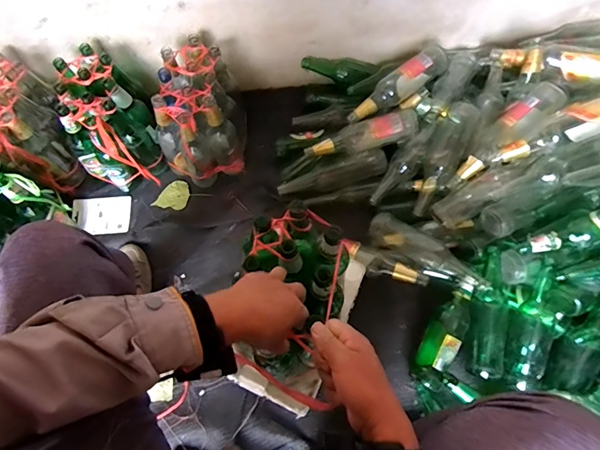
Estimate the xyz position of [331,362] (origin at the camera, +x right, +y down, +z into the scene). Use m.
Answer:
(0.034, 0.155, 0.464)

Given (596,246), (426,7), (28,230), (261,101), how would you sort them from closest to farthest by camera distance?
(28,230)
(596,246)
(426,7)
(261,101)

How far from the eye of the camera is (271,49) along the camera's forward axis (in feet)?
3.38

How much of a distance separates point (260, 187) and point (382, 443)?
2.404ft

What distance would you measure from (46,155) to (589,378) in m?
1.27

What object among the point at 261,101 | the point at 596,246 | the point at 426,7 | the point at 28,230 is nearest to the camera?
the point at 28,230

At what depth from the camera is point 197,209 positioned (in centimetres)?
103.1

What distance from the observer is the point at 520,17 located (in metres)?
1.01

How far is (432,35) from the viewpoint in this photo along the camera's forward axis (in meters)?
1.03

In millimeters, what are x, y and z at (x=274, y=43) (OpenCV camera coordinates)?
(-66, -454, 1014)

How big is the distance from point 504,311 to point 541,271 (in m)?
0.11

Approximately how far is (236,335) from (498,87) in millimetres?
869

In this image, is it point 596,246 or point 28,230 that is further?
point 596,246

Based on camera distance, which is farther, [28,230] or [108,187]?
[108,187]

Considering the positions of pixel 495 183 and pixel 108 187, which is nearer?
pixel 495 183

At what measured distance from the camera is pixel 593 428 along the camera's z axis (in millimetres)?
407

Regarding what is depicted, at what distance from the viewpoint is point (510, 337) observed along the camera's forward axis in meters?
0.84

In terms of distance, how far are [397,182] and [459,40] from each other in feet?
1.35

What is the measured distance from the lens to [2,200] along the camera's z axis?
78.9 cm

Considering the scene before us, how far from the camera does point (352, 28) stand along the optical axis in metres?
1.00

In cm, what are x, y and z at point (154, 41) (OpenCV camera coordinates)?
(-35.9, -45.2, 97.0)

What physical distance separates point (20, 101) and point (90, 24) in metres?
0.24

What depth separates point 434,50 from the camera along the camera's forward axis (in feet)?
3.28
